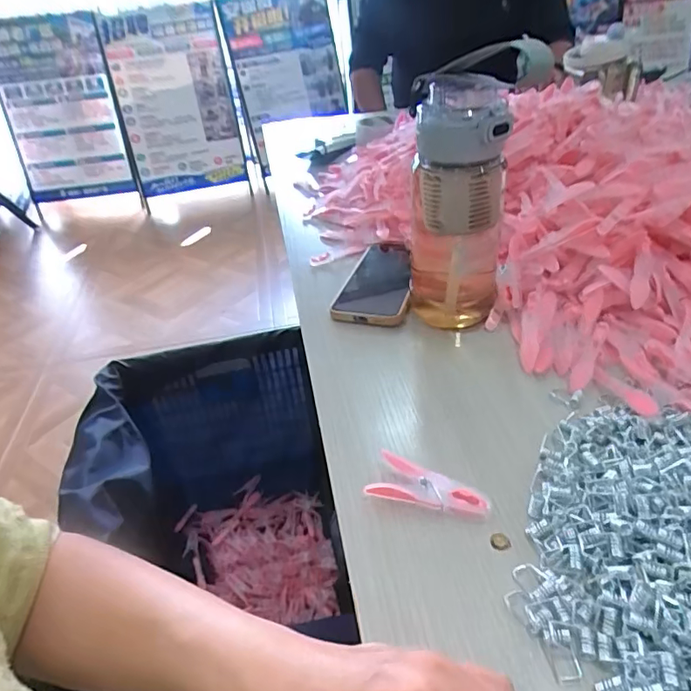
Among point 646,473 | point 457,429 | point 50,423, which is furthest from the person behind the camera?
point 50,423

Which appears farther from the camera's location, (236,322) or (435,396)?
(236,322)

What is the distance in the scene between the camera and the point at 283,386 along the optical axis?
1218 mm

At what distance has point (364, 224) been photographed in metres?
0.664

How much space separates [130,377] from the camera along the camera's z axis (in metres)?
1.105

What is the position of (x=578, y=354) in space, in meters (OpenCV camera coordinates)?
(0.195, 0.008, 0.425)

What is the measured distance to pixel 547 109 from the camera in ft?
1.850

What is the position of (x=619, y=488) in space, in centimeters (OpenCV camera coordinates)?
(16.7, 8.7, 31.1)

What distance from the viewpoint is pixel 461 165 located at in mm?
392

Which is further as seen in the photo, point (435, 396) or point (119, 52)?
point (119, 52)

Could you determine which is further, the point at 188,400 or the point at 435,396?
the point at 188,400

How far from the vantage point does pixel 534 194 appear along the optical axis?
528 mm

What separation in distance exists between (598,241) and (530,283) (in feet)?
0.234

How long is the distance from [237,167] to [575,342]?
8.307 feet

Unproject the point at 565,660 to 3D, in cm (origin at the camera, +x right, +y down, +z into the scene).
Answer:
(11.2, 16.0, 25.8)

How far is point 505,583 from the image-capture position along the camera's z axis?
293 millimetres

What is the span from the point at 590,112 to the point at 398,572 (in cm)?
51.5

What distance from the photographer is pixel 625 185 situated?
0.475 metres

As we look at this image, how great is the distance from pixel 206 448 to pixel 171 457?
88 millimetres

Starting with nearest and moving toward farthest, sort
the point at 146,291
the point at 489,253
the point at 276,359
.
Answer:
1. the point at 489,253
2. the point at 276,359
3. the point at 146,291

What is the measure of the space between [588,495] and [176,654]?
253mm

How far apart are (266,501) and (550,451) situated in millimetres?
936

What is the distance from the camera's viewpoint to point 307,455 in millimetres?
1306
